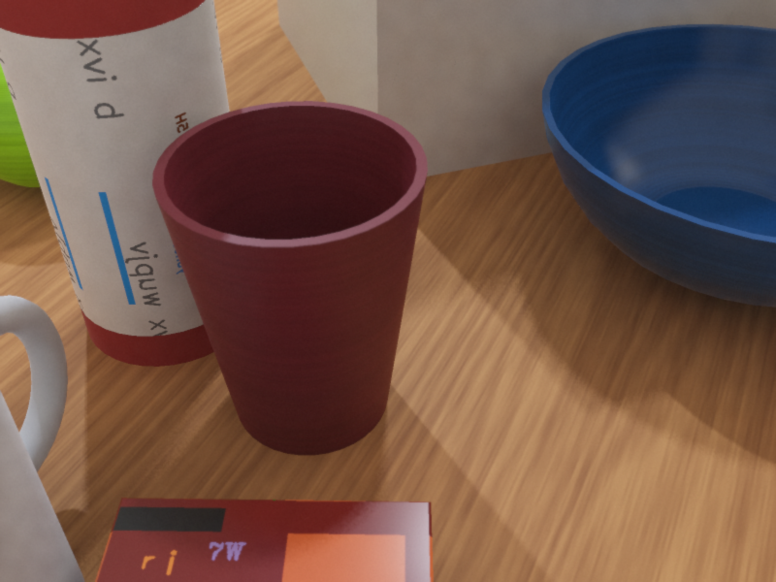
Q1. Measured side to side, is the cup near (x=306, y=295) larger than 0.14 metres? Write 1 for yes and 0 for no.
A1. 0

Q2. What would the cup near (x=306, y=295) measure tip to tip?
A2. Approximately 0.107 metres

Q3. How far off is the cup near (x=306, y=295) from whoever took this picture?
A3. Approximately 0.210 metres

